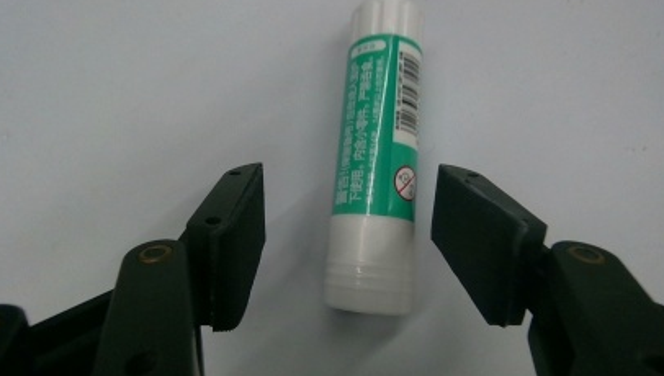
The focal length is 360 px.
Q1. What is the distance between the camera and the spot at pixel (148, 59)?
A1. The spot at pixel (148, 59) appears at a camera distance of 0.134 m.

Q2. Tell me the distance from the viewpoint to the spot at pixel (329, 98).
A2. Along the camera's viewing axis, the spot at pixel (329, 98) is 0.130 m out.

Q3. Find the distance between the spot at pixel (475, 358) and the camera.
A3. The scene depth at the spot at pixel (475, 358) is 0.112 m.

